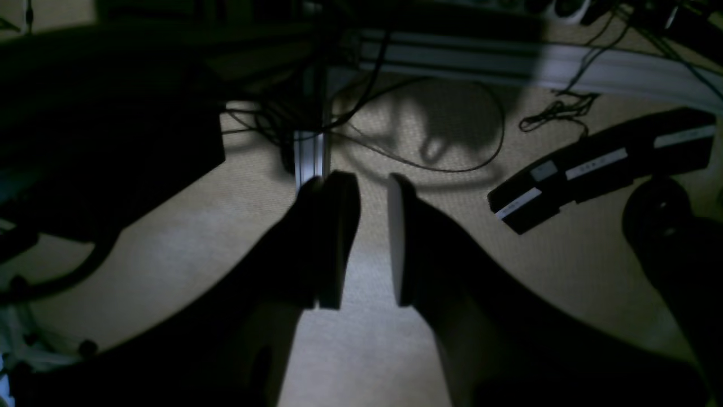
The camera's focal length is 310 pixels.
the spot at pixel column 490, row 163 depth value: 83.4 cm
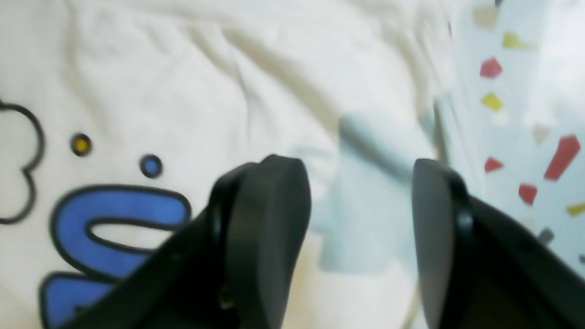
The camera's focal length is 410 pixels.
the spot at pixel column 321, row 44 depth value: 18.9 cm
